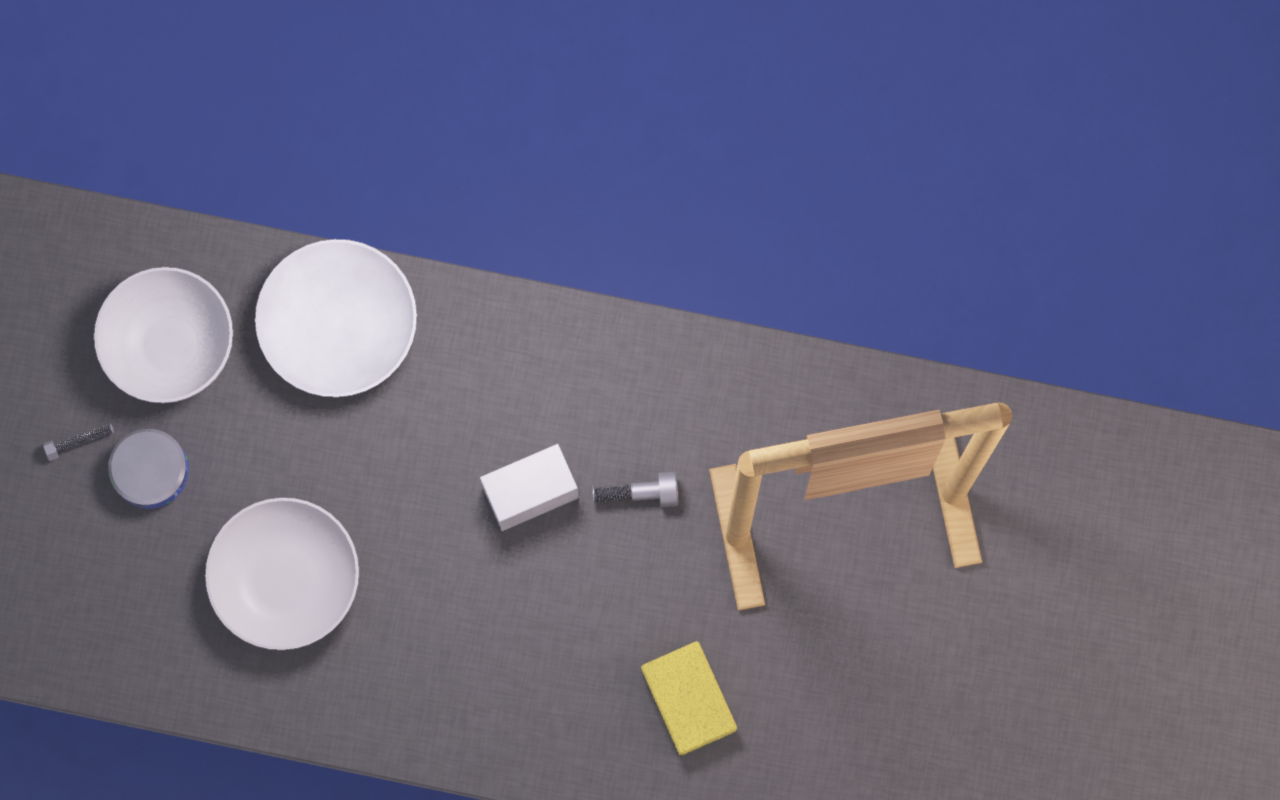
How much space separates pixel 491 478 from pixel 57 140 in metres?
1.157

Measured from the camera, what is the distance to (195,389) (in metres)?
3.517

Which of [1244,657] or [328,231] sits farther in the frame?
[328,231]

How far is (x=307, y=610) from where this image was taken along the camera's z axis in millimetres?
3496

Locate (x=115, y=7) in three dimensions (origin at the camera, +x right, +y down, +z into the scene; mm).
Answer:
(-720, -539, 4361)

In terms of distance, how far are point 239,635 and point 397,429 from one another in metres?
0.290

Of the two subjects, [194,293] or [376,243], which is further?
[376,243]

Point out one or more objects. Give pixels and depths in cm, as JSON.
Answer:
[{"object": "bowl", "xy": [163, 335], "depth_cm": 355.6}]

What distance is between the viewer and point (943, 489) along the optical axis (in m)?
3.501

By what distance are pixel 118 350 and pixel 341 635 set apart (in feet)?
1.330

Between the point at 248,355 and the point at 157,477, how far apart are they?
17.5 centimetres

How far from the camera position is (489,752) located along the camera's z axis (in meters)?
3.470

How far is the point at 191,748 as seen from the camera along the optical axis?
13.662 ft

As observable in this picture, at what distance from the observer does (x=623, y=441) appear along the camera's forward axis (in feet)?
11.603

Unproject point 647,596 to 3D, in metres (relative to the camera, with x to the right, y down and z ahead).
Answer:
(0.008, 0.217, 3.503)

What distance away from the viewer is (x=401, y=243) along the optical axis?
429.6cm

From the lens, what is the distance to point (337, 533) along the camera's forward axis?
348.9 cm

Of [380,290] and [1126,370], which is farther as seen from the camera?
[1126,370]
